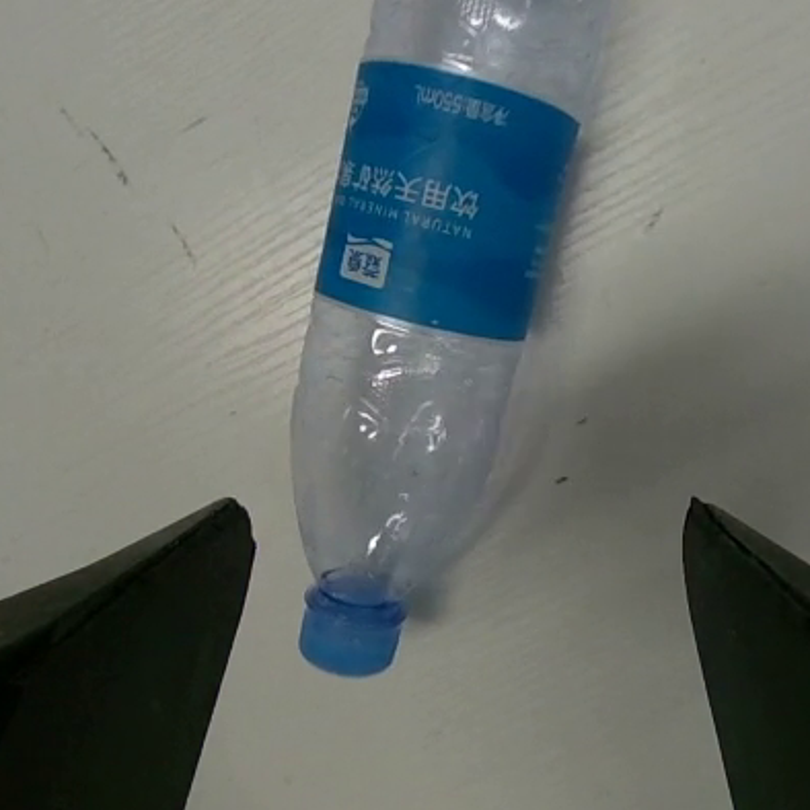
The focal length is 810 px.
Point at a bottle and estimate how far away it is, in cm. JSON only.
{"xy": [473, 91], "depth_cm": 19.8}
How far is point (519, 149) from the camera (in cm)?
20.4
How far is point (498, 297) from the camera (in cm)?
21.6
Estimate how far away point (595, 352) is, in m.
0.27
